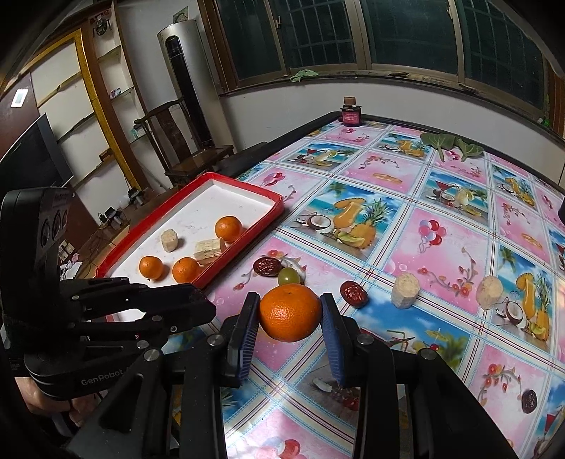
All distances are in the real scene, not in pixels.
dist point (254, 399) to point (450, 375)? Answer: 16.3 cm
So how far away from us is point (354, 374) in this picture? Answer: 6.5 cm
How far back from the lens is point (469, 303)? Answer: 16.6 cm
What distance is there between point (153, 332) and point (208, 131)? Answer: 196.4 cm
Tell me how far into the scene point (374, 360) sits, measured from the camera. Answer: 6.6 cm
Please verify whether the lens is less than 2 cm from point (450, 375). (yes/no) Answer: no
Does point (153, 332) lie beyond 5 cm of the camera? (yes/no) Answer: yes
